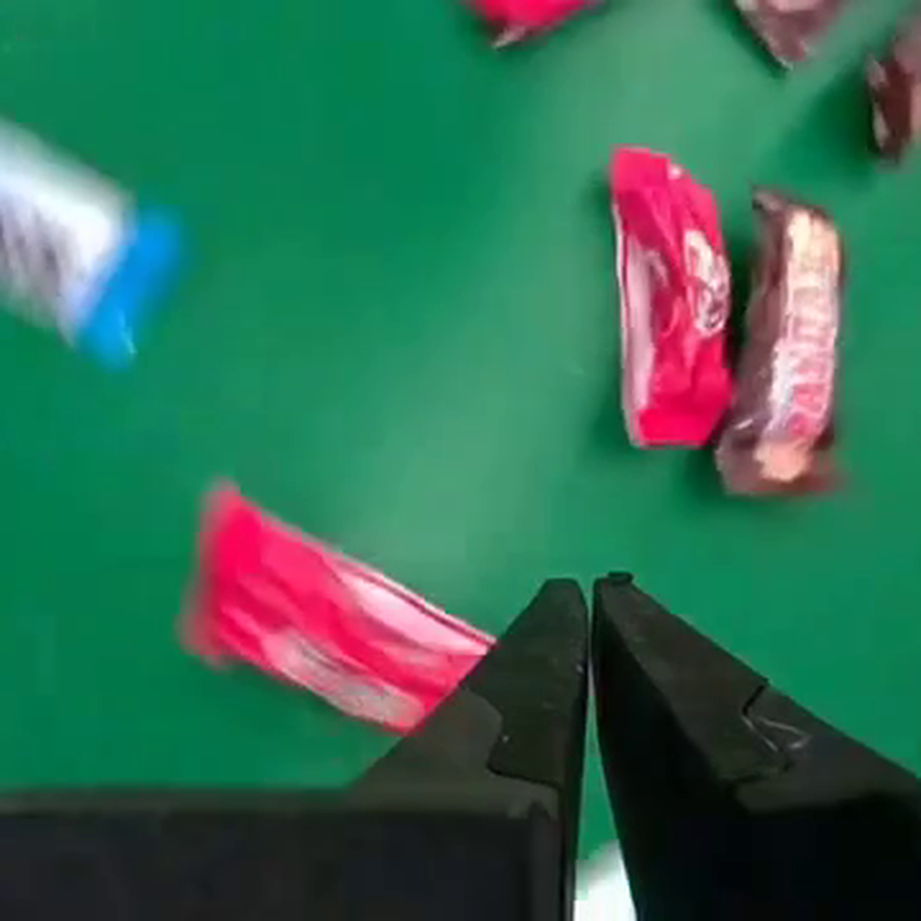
Prompt: If the left and right halves of the photo were swapped, would the brown bar at (786, 333) end up in the left half?
Response: yes

Prompt: Picture a shutter sliding down over the image from the top. Which gets covered first: the red bar at (326, 628) or the brown bar at (786, 333)?
Response: the brown bar

Prompt: Should the camera pan left to bring the brown bar at (786, 333) to the centre of the shot?
Response: no

